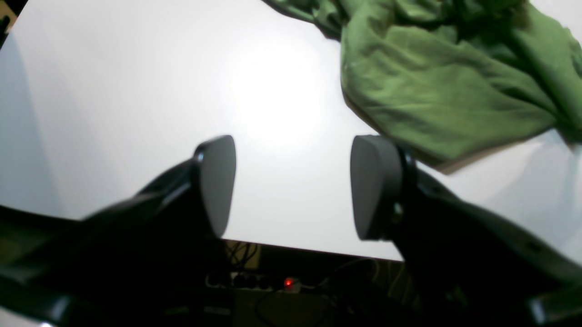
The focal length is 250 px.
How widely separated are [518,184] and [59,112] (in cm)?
45.4

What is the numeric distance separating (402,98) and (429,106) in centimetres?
2.6

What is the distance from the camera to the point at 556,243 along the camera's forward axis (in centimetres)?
20.6

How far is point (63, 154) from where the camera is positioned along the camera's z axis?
23.9 centimetres

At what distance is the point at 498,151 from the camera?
0.231m

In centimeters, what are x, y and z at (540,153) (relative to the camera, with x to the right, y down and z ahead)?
(23.1, -1.2, 22.9)

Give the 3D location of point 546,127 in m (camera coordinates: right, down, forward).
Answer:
(0.243, -0.037, 0.236)

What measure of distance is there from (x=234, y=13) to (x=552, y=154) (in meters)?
0.360

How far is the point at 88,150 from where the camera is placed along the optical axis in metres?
0.240

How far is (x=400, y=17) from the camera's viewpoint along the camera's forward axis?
0.268 metres

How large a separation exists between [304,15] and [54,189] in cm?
31.0

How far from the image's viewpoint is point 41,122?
250mm

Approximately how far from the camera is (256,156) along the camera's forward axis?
0.234m

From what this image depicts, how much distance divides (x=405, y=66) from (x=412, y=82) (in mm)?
21

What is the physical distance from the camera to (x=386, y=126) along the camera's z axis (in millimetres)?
235

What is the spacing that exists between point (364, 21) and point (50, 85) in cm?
33.8

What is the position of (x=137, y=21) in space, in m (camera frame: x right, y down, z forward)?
(-0.185, -0.169, 0.285)

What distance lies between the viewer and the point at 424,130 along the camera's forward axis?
229 millimetres
